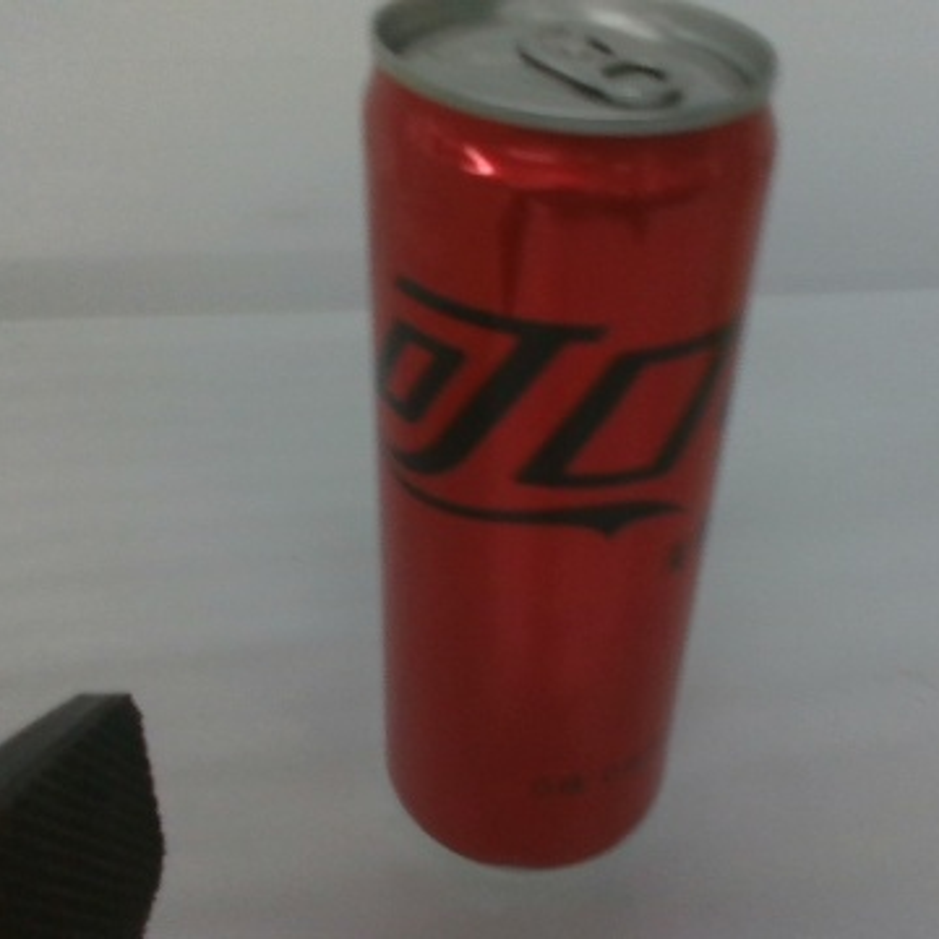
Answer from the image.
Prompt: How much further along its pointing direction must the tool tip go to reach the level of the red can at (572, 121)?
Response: 0.046 m

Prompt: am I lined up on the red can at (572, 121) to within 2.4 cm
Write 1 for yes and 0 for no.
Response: 0

